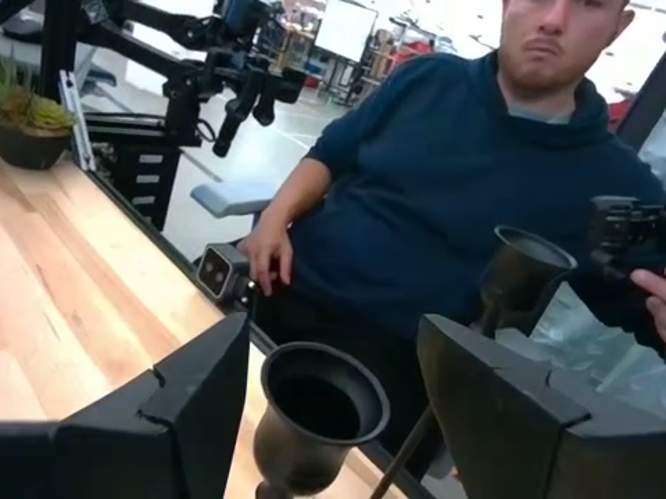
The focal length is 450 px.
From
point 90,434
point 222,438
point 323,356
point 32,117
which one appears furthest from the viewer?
point 32,117

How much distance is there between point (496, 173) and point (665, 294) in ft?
0.818

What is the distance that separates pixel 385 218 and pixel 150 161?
497 mm

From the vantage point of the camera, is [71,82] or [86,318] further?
[71,82]

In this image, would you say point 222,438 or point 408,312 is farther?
point 408,312

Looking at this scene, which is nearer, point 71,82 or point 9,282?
point 9,282

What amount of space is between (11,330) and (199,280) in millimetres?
198

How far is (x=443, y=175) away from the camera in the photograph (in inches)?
24.10

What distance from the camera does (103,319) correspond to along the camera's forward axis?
415 millimetres

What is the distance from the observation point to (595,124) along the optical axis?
0.575m

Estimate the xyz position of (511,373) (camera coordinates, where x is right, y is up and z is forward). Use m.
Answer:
(0.029, -0.020, 0.076)

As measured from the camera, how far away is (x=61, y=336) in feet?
1.240

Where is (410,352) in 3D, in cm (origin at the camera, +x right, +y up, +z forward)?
(10.1, -13.8, 60.7)

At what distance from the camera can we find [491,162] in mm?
596

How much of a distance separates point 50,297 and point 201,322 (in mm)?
149

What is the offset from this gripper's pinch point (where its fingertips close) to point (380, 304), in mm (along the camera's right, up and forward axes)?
(62, -54, 505)

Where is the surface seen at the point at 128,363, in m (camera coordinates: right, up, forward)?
(-0.181, -0.101, 0.381)

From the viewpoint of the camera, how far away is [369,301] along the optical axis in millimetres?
620

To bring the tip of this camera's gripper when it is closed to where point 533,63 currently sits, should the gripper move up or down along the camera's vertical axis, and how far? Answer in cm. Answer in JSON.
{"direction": "up", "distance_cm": 24.3}

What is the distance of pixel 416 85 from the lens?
0.662 metres

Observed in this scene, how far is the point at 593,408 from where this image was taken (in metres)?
0.065

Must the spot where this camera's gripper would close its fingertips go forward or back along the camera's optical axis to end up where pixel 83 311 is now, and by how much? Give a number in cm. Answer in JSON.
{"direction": "forward", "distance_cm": 30.4}

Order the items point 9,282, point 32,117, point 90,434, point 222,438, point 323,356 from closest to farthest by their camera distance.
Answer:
point 90,434 → point 222,438 → point 323,356 → point 9,282 → point 32,117

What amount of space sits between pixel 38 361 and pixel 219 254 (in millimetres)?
205

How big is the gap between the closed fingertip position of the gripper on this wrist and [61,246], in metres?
0.493

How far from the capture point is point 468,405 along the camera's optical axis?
0.085 meters

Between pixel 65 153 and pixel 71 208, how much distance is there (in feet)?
0.455
